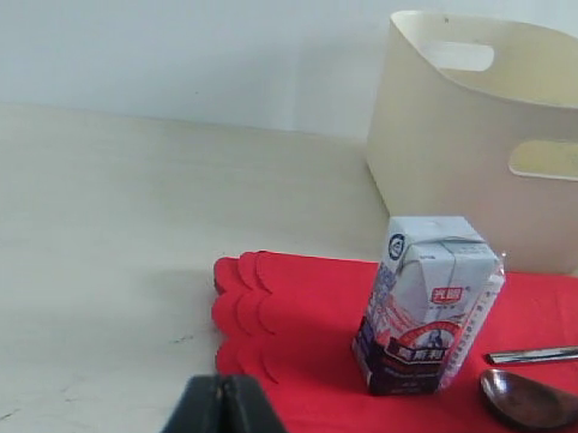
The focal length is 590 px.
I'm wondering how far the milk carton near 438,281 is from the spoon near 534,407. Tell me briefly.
Looks like 11.9 cm.
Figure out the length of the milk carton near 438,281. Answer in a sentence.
I'd guess 10.7 cm.
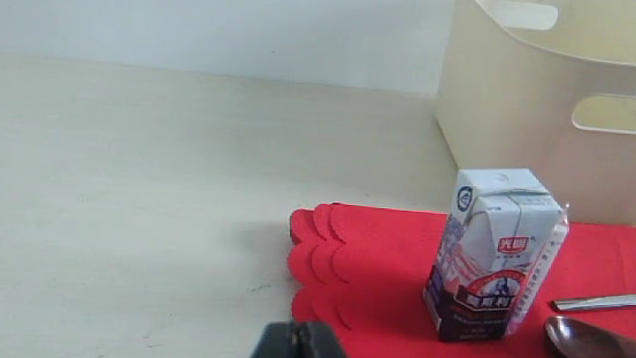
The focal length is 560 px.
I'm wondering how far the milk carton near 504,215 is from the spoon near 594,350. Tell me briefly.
Looks like 12.6 cm.
